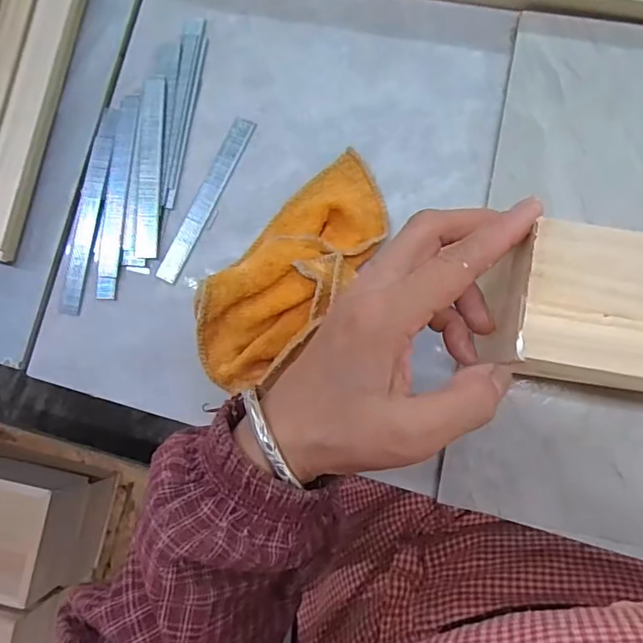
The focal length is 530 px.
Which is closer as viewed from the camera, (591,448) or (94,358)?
(591,448)

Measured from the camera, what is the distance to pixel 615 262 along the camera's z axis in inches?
8.23

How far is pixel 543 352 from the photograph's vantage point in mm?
208

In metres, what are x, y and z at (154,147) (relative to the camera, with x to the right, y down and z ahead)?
(-0.107, -0.111, 0.338)

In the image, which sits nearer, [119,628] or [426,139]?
[119,628]

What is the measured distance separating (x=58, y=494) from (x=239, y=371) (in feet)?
0.883

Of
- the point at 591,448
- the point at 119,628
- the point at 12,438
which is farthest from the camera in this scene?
the point at 12,438

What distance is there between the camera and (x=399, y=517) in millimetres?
367

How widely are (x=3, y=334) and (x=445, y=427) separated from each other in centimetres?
28.9

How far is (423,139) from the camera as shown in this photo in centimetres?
32.9

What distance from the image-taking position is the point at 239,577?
0.220 meters

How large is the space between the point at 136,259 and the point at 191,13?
0.168m

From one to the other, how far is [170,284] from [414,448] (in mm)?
204

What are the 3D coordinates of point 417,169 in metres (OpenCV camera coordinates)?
(0.060, -0.095, 0.329)

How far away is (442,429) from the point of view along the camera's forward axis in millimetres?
197

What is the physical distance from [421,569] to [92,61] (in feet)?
1.286

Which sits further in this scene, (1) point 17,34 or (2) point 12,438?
(2) point 12,438

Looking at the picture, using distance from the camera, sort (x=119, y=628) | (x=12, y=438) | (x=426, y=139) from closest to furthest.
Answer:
(x=119, y=628) < (x=426, y=139) < (x=12, y=438)

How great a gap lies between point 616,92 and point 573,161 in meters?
0.049

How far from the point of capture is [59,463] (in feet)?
1.861

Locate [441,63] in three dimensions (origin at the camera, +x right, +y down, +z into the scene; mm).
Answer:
(76, -162, 333)

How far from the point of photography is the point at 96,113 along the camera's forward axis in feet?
1.146

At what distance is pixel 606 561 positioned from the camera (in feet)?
1.023
